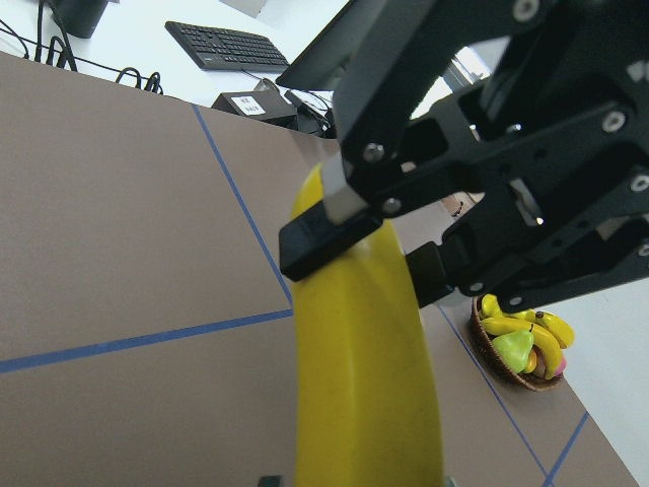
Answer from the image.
nearer to lens (the point at (211, 334) / the point at (303, 190)): the point at (303, 190)
depth reading for the point at (249, 274): 62.2 centimeters
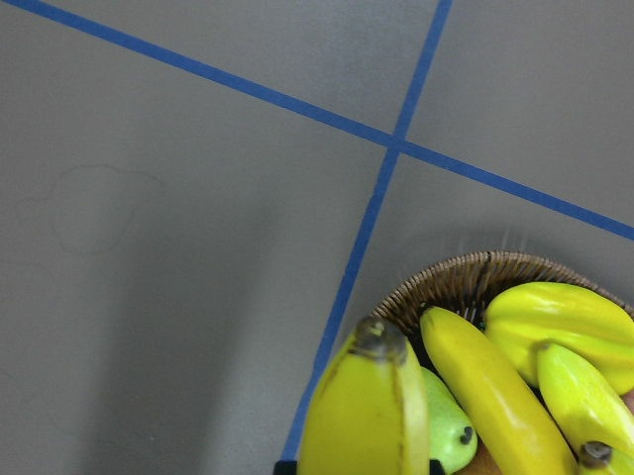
nearer to lens (the point at (586, 371) / the point at (187, 408)): the point at (586, 371)
depth reading for the point at (213, 261): 34.3 centimeters
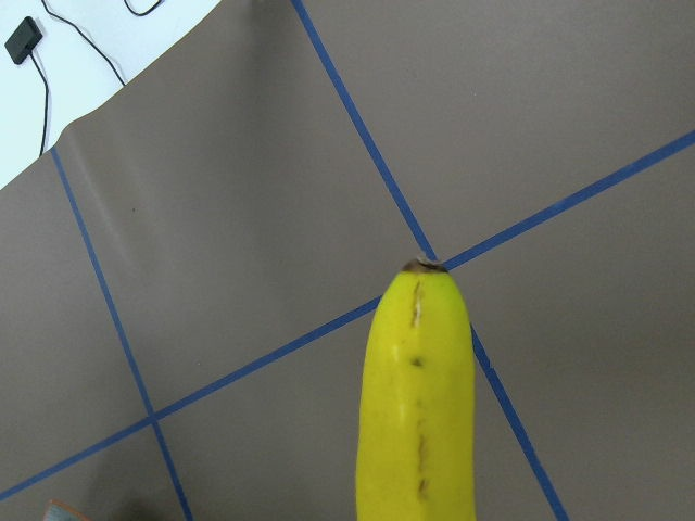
nearer to lens (the point at (146, 266) / the point at (543, 151)): the point at (543, 151)
depth reading for the point at (34, 399): 70.0 centimeters
